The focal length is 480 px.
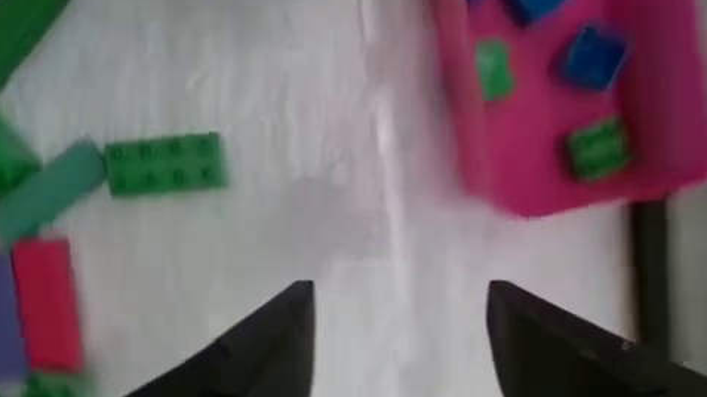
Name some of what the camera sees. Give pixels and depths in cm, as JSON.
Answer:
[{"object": "red bin", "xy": [655, 62], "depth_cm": 28.9}]

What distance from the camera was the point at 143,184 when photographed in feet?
0.903

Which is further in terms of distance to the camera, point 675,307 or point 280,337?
point 675,307

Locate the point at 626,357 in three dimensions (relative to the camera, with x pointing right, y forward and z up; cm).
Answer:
(3.9, 6.8, -2.3)

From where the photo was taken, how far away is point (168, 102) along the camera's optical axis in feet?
0.967

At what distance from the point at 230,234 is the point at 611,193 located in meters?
0.223

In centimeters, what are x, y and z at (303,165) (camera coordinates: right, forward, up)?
(-3.2, 30.3, 2.0)

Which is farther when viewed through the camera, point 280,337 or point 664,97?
point 664,97

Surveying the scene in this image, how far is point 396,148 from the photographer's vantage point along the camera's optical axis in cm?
30.9

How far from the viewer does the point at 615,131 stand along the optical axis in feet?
0.981

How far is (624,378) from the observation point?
0.062m

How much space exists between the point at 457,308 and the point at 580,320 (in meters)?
0.236

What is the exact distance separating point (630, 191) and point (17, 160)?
33.6cm

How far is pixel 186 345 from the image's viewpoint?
29.4 cm

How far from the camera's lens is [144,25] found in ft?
0.964

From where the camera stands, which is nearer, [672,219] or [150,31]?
[150,31]

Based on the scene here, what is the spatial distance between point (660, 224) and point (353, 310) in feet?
0.682

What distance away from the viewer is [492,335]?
10.3cm
